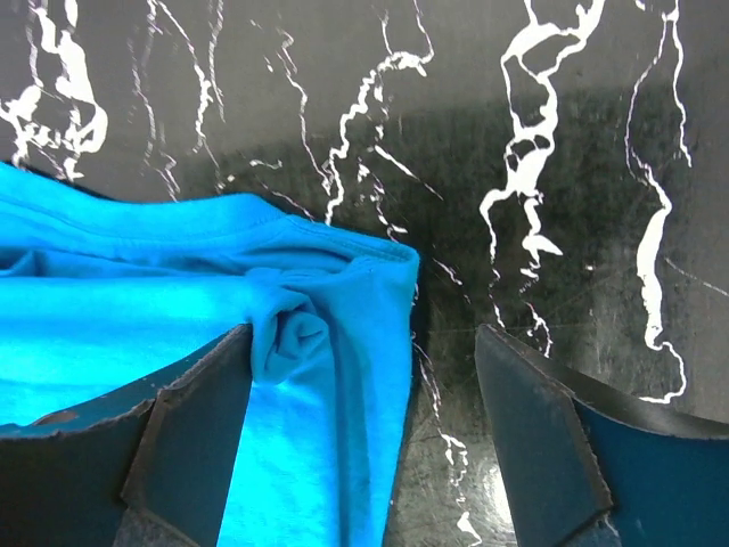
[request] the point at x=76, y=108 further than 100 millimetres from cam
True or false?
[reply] True
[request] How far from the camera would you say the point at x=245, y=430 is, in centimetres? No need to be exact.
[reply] Estimated at 16 centimetres.
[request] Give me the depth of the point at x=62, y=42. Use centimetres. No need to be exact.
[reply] 19 centimetres from the camera.
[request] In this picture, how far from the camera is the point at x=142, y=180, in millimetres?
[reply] Looks like 194 millimetres.
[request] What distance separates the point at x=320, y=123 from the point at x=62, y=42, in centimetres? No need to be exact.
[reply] Estimated: 13 centimetres.
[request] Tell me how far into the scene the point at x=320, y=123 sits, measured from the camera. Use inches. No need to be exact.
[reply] Somewhere near 7 inches.
